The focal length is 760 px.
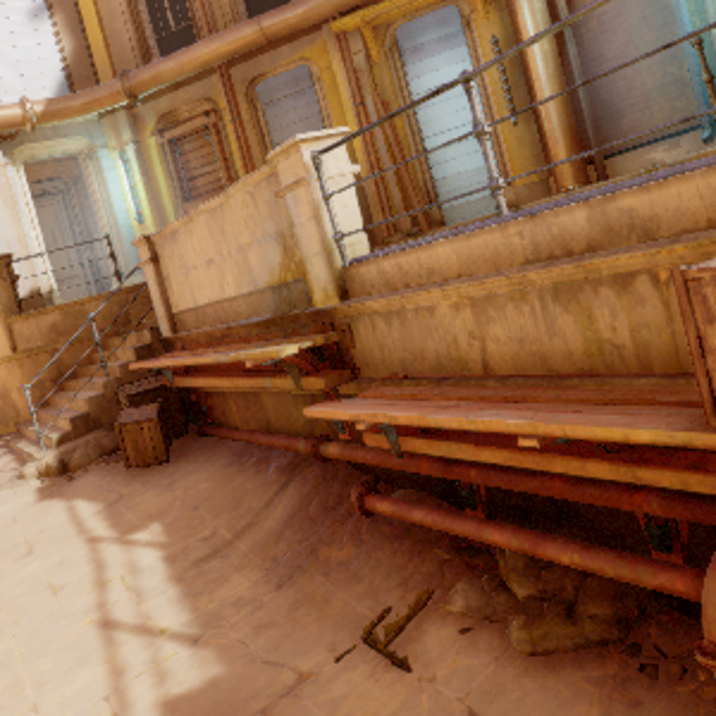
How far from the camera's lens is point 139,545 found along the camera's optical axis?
7.51 meters

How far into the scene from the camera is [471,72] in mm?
4947

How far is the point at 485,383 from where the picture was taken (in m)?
5.22

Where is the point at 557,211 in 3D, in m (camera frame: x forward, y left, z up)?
(4.58, -1.12, 0.86)

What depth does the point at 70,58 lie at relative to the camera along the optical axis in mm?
15720

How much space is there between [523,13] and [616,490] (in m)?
10.3

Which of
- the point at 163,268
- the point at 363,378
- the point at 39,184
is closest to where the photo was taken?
the point at 363,378

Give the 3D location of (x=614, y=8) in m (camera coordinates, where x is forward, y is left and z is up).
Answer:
(12.09, -3.84, 5.37)

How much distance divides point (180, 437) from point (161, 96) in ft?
28.5

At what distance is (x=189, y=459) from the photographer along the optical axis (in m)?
9.39

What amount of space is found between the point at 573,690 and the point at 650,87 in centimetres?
1013

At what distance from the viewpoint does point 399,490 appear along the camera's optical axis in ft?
21.9

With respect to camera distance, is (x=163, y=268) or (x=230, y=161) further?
(x=230, y=161)

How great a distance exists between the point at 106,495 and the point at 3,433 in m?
6.60

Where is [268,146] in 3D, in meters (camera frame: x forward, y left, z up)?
(15.47, 1.90, 4.37)

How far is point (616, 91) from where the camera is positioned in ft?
41.0

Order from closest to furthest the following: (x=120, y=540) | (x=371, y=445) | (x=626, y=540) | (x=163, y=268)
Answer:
(x=626, y=540)
(x=371, y=445)
(x=120, y=540)
(x=163, y=268)

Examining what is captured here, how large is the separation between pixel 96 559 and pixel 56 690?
1.79 m

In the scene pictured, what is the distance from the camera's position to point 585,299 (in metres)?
4.48

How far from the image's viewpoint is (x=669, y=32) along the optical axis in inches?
454

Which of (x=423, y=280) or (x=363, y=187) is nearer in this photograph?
(x=423, y=280)

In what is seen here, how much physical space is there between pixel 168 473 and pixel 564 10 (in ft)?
31.5
